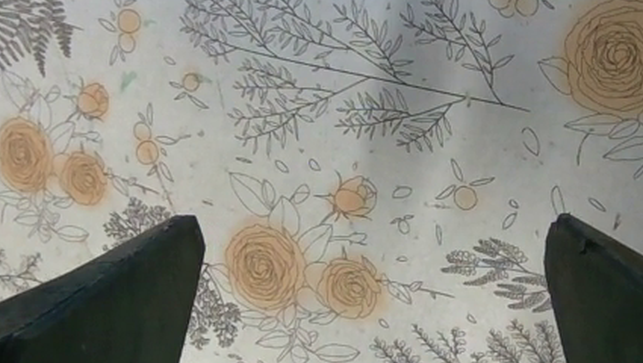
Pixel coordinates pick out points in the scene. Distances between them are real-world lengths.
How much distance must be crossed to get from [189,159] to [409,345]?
5.00 inches

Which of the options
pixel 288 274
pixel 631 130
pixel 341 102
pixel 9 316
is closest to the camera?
pixel 9 316

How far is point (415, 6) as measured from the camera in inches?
9.66

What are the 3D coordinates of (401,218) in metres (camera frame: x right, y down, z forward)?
(0.033, 0.015, 0.263)

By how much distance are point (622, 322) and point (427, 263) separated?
16.3 cm

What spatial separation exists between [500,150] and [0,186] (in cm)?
26.3

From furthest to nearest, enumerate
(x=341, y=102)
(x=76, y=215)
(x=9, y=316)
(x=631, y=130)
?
1. (x=76, y=215)
2. (x=341, y=102)
3. (x=631, y=130)
4. (x=9, y=316)

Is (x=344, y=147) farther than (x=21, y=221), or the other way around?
(x=21, y=221)

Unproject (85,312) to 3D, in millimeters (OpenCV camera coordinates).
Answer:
(-33, 18, 95)

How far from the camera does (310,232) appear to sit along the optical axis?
0.283 m

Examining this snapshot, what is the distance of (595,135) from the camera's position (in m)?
0.226

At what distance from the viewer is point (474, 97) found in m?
0.242

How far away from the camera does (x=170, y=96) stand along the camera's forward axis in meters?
0.301

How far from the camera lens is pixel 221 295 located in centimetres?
30.8

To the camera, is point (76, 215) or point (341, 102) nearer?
point (341, 102)

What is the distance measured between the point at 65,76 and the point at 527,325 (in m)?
0.242

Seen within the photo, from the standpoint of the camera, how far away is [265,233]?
0.959 ft

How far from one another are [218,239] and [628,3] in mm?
196

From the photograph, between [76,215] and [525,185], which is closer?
[525,185]

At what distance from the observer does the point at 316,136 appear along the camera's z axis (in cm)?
27.3

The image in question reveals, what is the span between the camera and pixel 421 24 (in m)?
0.245

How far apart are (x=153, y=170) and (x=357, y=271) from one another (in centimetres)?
10.9

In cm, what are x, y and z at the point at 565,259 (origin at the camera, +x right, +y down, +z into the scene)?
(5.0, 1.6, 13.1)
